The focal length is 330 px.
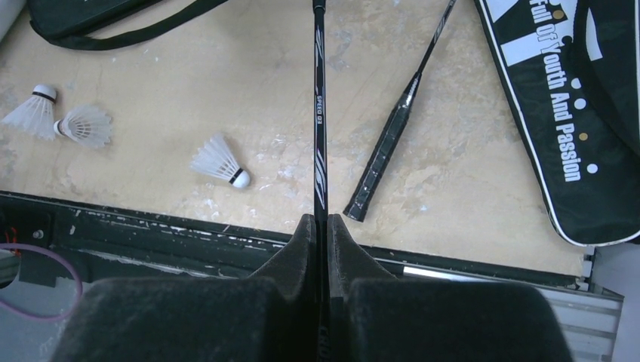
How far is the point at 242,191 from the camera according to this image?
18.64 inches

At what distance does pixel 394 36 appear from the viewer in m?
0.438

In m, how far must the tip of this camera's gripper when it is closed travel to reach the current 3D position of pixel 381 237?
0.313

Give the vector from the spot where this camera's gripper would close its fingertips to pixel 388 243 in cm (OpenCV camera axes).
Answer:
(8.6, 6.2, 29.8)

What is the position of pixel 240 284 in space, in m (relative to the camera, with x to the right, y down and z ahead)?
(-0.009, 0.010, 0.034)

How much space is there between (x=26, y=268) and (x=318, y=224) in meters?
0.622

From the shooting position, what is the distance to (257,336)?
1.28 inches

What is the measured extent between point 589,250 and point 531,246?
0.257 feet

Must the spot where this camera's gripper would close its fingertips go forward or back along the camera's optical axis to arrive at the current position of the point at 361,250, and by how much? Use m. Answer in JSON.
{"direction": "back", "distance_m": 0.050}

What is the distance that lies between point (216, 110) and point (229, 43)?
0.322 ft

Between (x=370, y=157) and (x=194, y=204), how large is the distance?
0.267 metres

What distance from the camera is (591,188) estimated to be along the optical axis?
384 mm

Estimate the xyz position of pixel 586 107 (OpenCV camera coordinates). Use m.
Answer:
(0.304, -0.093, 0.379)

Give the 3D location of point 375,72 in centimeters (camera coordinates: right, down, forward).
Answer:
(6.7, -15.5, 44.3)

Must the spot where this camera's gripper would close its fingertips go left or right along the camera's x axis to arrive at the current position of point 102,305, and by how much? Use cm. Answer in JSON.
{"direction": "left", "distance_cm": 2.1}

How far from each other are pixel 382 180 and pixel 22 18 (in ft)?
2.021

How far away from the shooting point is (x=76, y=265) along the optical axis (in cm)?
50.3

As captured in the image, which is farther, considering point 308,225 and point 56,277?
point 56,277

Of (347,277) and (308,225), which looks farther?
(308,225)

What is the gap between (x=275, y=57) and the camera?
46.2 cm

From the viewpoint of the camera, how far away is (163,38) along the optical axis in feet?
1.587

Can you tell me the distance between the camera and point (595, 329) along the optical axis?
41.1cm

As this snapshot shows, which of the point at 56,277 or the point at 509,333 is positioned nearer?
the point at 509,333

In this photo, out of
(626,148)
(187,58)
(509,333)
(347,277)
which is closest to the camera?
(509,333)

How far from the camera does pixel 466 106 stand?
1.407ft

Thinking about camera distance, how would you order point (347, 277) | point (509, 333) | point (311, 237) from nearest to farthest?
1. point (509, 333)
2. point (347, 277)
3. point (311, 237)

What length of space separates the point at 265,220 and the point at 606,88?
0.450 metres
